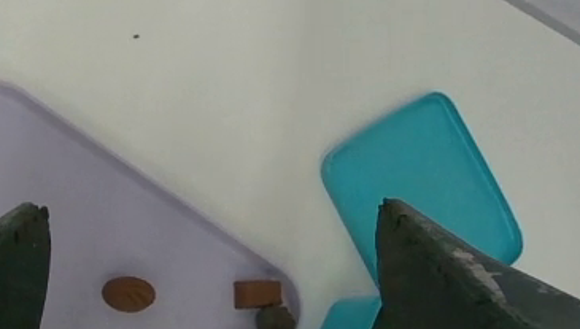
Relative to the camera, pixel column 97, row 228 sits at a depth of 482 mm.
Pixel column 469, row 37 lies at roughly 761 mm from the camera.
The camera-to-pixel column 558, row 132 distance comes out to 806 mm.
